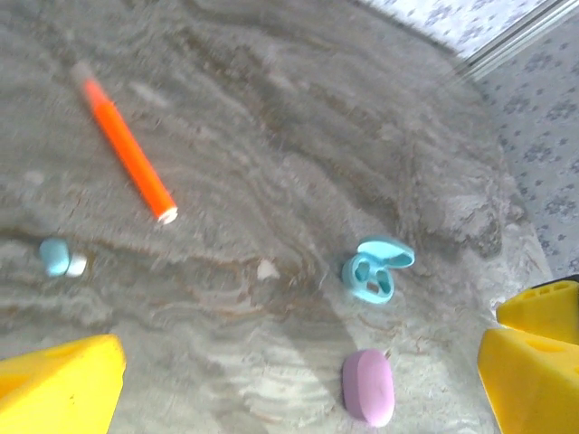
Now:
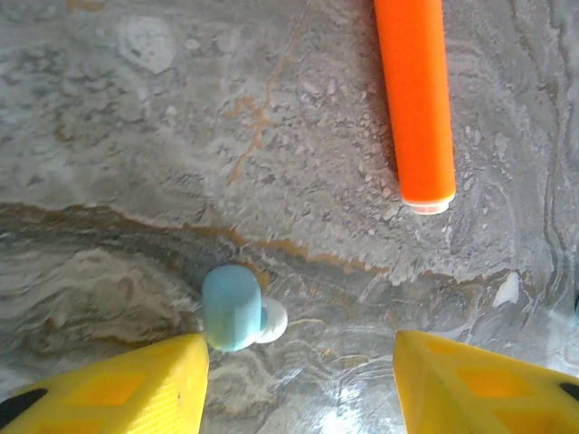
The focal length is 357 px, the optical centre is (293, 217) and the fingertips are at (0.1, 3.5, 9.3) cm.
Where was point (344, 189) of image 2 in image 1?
[127, 218]
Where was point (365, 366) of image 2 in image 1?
[169, 307]
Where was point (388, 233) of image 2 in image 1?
[159, 236]
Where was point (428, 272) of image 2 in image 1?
[194, 256]
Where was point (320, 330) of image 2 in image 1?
[131, 284]
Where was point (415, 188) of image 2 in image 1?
[157, 210]
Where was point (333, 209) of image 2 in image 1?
[123, 226]
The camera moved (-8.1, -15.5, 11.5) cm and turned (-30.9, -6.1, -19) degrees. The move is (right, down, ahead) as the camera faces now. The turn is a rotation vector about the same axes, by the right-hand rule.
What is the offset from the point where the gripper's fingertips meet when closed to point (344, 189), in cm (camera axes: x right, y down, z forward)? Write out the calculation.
In image 1: (127, 218)
Lens distortion: small
Corrected for the turn = (127, 218) rotated by (30.9, 6.1, 19) degrees = (188, -48)
Parallax in y = -48 − 189 = -237 px
Pixels from centre = -48 − 217 = -265 px
Depth = (focal length × move down − pixels from centre × move ahead) ÷ parallax = (357 × (-15.5) − (-265) × 11.5) ÷ (-237) = (-5533.5 − (-3047.5)) ÷ (-237) = -2486 ÷ (-237) = 10.5 cm
Right of the camera = (x − centre x) × depth ÷ focal length = (344 − 293) × 10.5 ÷ 357 = 1.5 cm
Down from the camera = (y − centre y) × depth ÷ focal length = (189 − 217) × 10.5 ÷ 357 = -0.8 cm
Offset = (right, down, depth) − fingertips = (1.5, -0.8, 10.5) − (0.1, 3.5, 9.3) = (1.4, -4.3, 1.2) cm
If I closed now, would that point be between the fingertips? no
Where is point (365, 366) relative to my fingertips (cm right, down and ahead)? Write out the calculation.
In image 1: (169, 307)
Lens distortion: small
Corrected for the turn = (169, 307) rotated by (30.9, 6.1, 19) degrees = (216, 73)
Parallax in y = 73 − 366 = -293 px
Pixels from centre = 73 − 217 = -144 px
Depth = (focal length × move down − pixels from centre × move ahead) ÷ parallax = (357 × (-15.5) − (-144) × 11.5) ÷ (-293) = (-5533.5 − (-1656)) ÷ (-293) = -3877.5 ÷ (-293) = 13.2 cm
Right of the camera = (x − centre x) × depth ÷ focal length = (365 − 293) × 13.2 ÷ 357 = 2.7 cm
Down from the camera = (y − centre y) × depth ÷ focal length = (366 − 217) × 13.2 ÷ 357 = 5.5 cm
Offset = (right, down, depth) − fingertips = (2.7, 5.5, 13.2) − (0.1, 3.5, 9.3) = (2.6, 2.0, 3.9) cm
If I closed now, would that point be between the fingertips? no
